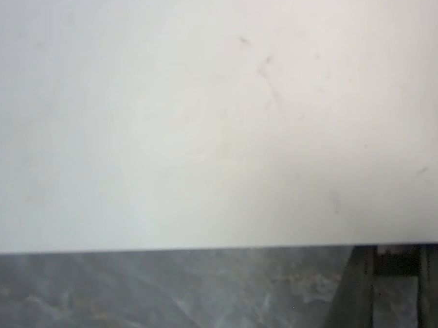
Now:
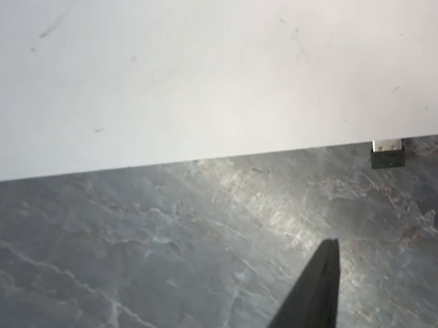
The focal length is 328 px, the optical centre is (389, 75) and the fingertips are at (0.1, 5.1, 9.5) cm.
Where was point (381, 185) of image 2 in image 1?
[381, 287]
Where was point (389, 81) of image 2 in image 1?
[413, 159]
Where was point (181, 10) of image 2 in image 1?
[67, 1]
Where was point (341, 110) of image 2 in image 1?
[332, 195]
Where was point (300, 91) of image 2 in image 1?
[267, 159]
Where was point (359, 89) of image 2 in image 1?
[364, 164]
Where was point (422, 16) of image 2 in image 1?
out of view
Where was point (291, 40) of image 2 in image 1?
[257, 75]
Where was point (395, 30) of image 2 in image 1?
[431, 74]
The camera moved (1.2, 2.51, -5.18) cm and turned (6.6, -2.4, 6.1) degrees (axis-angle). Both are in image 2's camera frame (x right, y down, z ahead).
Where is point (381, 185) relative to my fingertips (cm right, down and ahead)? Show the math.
Match in image 1: (381, 287)
Lens distortion: small
With the camera's turn undone = (381, 287) rotated by (-6.6, 2.4, -6.1) degrees = (421, 344)
Parallax in y = 344 - 185 = 159 px
Pixels from centre = 344 - 75 = 269 px
Depth = (focal length * move down - pixels from centre * move ahead) / parallax = (328 * 2.51 - 269 * (-5.18)) / 159 = (823.28 - (-1393.42)) / 159 = 2216.7 / 159 = 13.9 cm
Right of the camera: about -0.4 cm
Down from the camera: about 4.4 cm
From the fingertips = (right, down, depth) - fingertips = (-0.4, 4.4, 13.9) - (0.1, 5.1, 9.5) = (-0.5, -0.7, 4.4) cm
If I closed now, would that point be between the fingertips? no
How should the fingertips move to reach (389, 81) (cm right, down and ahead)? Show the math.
Match in image 1: (413, 159)
Lens distortion: small
With the camera's turn undone = (413, 159) rotated by (-6.6, 2.4, -6.1) degrees = (439, 197)
Parallax in y = 197 - 81 = 116 px
Pixels from centre = 197 - 75 = 122 px
Depth = (focal length * move down - pixels from centre * move ahead) / parallax = (328 * 2.51 - 122 * (-5.18)) / 116 = (823.28 - (-631.96)) / 116 = 1455.24 / 116 = 12.5 cm
Right of the camera = (x - centre x) * depth / focal length = (389 - 389) * 12.5 / 328 = 0.0 cm
Down from the camera = (y - centre y) * depth / focal length = (81 - 75) * 12.5 / 328 = 0.2 cm
From the fingertips = (right, down, depth) - fingertips = (0.0, 0.2, 12.5) - (0.1, 5.1, 9.5) = (-0.1, -4.9, 3.0) cm
If I closed now, would that point be between the fingertips? no
